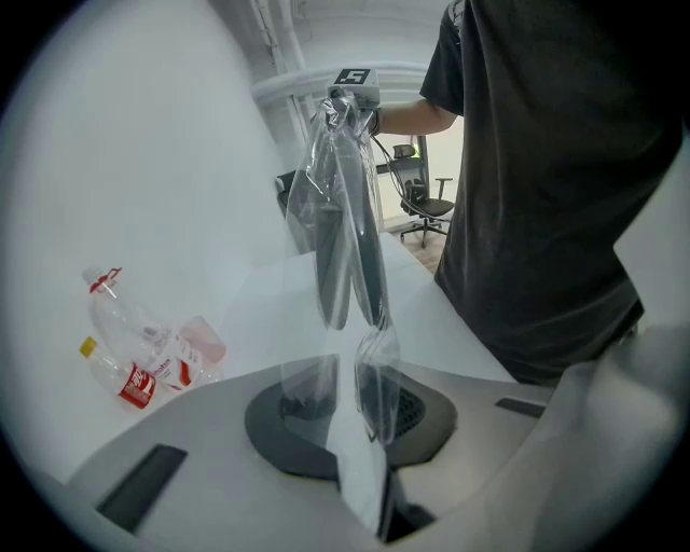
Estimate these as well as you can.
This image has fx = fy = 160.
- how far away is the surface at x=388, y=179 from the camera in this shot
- 2186 mm
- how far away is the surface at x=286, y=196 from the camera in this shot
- 1320 mm
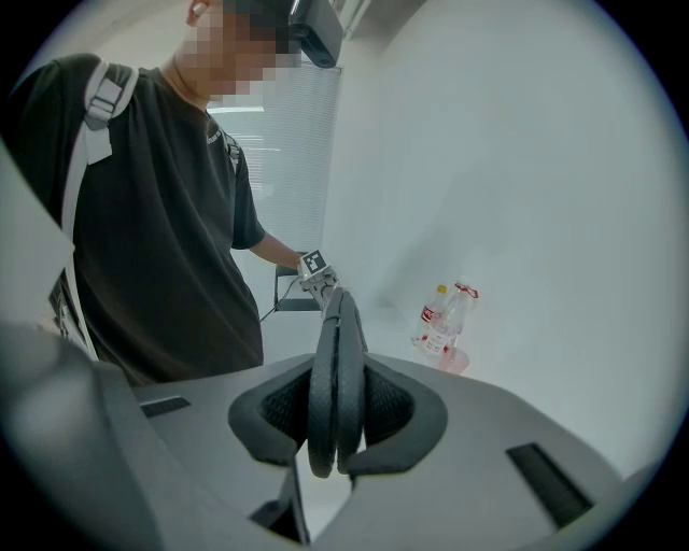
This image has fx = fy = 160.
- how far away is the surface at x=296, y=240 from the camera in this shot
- 1382 mm
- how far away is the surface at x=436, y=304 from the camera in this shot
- 480 mm
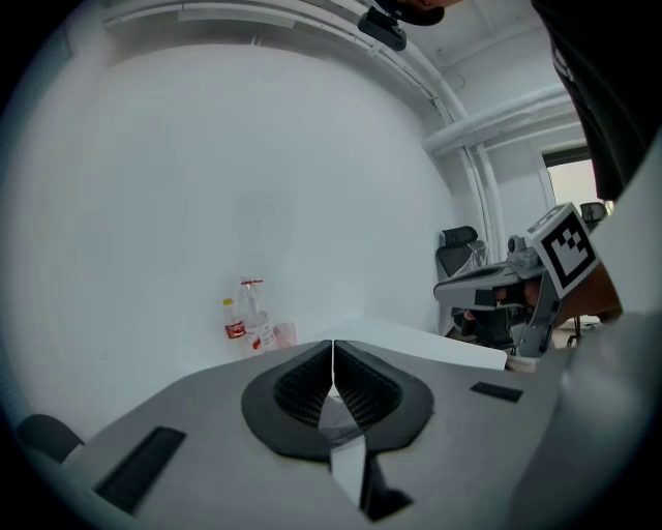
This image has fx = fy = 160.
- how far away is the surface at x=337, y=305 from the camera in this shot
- 683 mm
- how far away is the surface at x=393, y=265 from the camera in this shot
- 891 mm
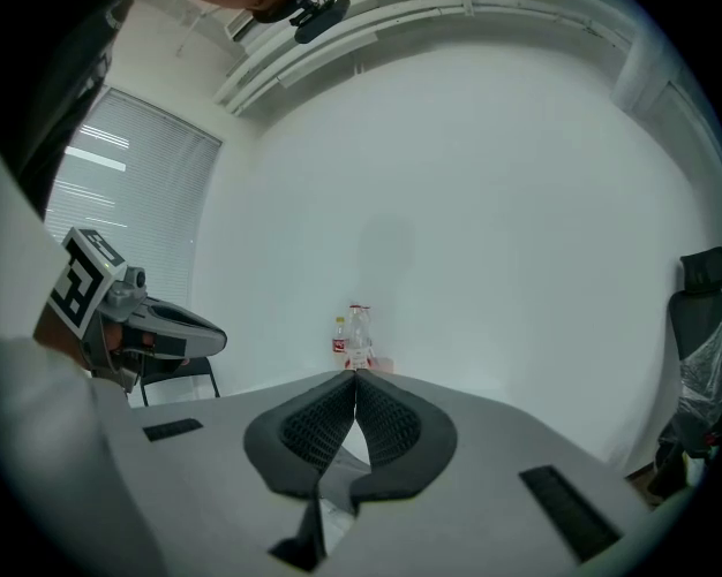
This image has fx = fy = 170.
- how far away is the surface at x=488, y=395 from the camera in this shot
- 422 mm
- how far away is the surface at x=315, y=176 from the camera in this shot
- 774 mm
